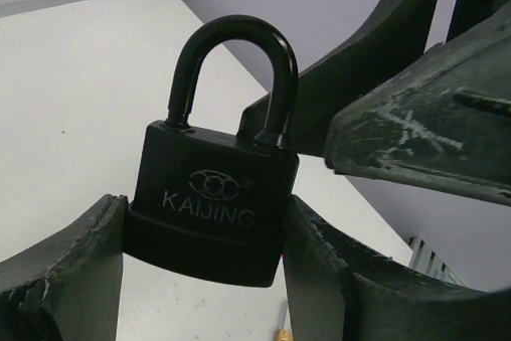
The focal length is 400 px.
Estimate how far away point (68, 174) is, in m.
0.470
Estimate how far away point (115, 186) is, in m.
0.492
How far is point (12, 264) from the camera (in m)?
0.082
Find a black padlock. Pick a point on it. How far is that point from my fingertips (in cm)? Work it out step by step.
Where the fingertips would meet: pixel (206, 203), depth ~ 14.9 cm
Black padlock: pixel (207, 211), depth ~ 12.7 cm
Ahead = object depth - fingertip depth = 12.7 - 14.9 = -2.2 cm
Right of the fingertips ~ 0.0 cm
Down from the fingertips ~ 0.0 cm
Total distance = sqrt(ahead**2 + right**2 + down**2) = sqrt((-2.2)**2 + 0.0**2 + 0.0**2) = 2.2 cm
